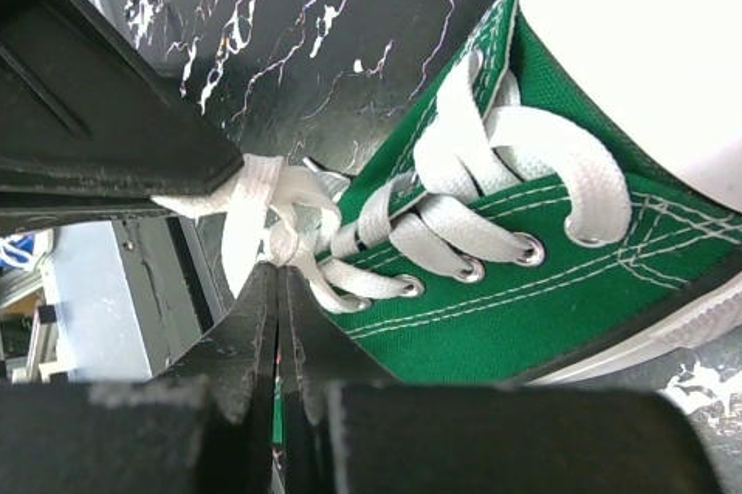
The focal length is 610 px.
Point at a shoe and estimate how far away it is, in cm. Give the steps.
Position in the image: (559, 222)
Edges: (477, 27), (701, 343)
Apparent span = √((701 - 477)² + (343 - 27)²) = 387 px
Actual span ≈ 8.8 cm
Distance from the camera = focal length · actual span / apparent span = 610 · 8.8 / 387 = 13.9 cm
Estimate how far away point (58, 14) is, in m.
0.156
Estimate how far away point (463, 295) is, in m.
0.158
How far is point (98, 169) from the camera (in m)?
0.138
